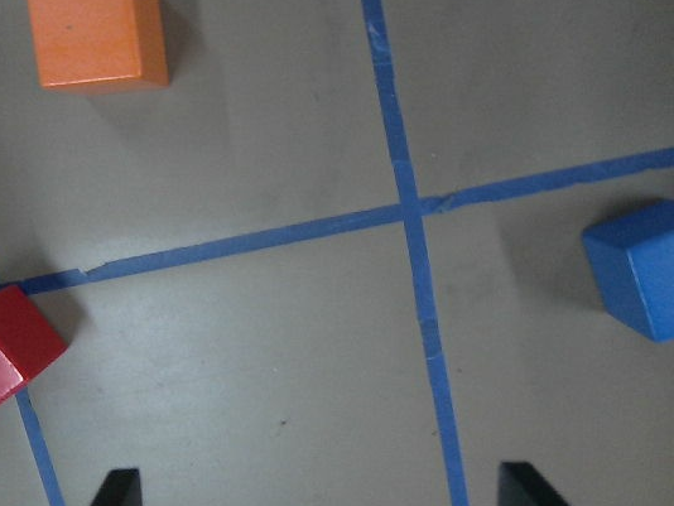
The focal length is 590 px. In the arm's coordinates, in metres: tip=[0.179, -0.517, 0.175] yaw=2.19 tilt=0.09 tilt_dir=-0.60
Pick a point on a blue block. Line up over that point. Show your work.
Blue block: at (630, 247)
Spot straight below the gripper: (321, 323)
Error right in the picture ≈ 0.140 m
Error up in the picture ≈ 0.047 m
Picture right, in the arm's axes = (cos(yaw), sin(yaw)) = (cos(2.19), sin(2.19)) = (-0.580, 0.814)
Picture up, in the arm's axes = (-sin(yaw), cos(yaw)) = (-0.814, -0.580)
Move = error right × picture right + error up × picture up = 0.140 × (-0.580, 0.814) + 0.047 × (-0.814, -0.580) = (-0.119, 0.087) m
New position = tip + move = (0.179, -0.517) + (-0.119, 0.087) = (0.060, -0.430) m
Distance to move = √((-0.119)² + 0.087²) = 0.147 m
Lined up to begin with (within 0.02 m)? 0.147 ≥ 0.02, so no
